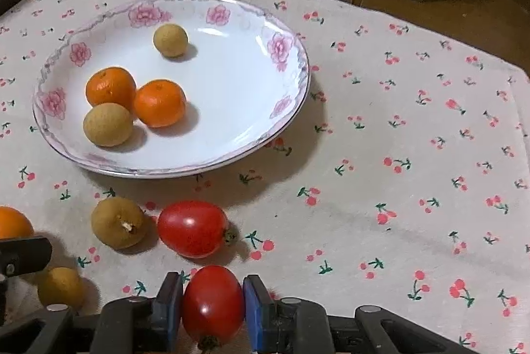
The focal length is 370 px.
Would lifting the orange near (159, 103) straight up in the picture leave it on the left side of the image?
yes
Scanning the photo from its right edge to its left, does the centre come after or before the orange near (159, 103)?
before
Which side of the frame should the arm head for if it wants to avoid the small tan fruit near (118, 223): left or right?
right
